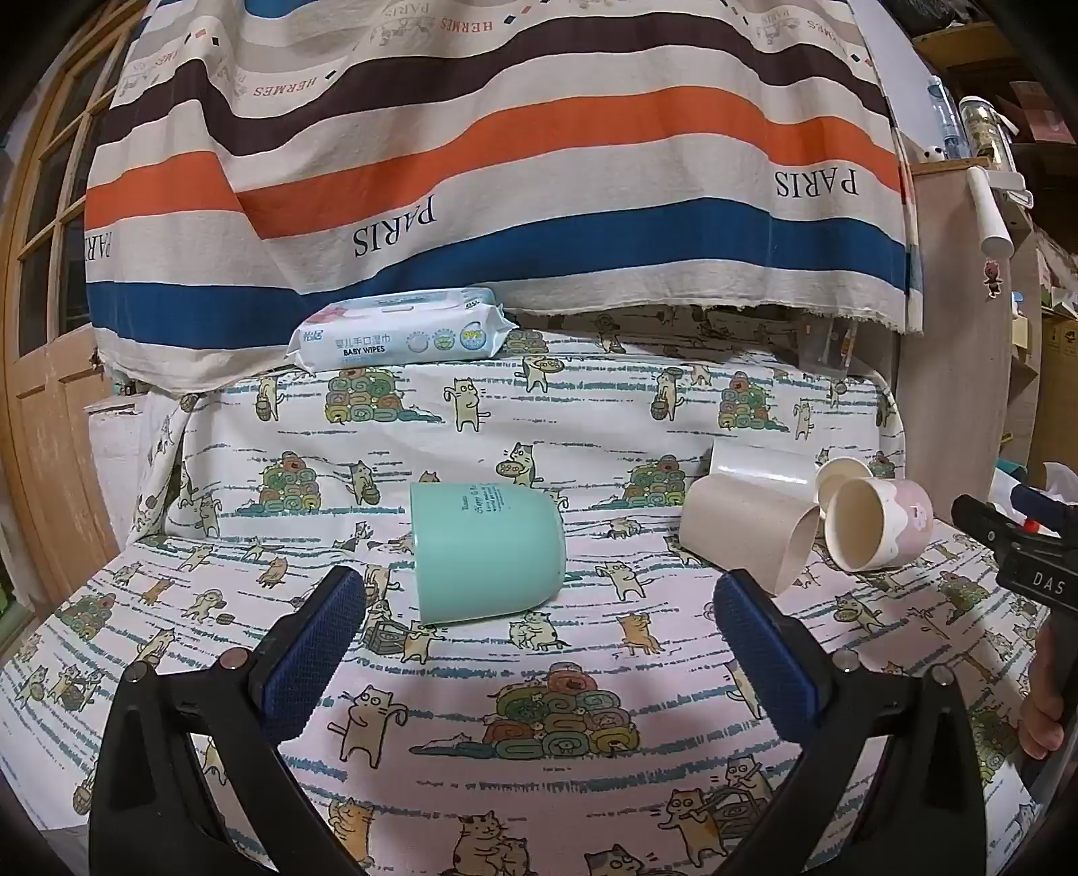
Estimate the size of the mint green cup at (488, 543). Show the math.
True size: about 8.2 cm
Opposite edges: (484, 483), (494, 616)
Apparent size = sqrt((494 - 484)^2 + (616 - 483)^2) = 133 px
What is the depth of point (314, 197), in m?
0.334
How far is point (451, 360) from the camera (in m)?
0.375
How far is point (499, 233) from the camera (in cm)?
39.8
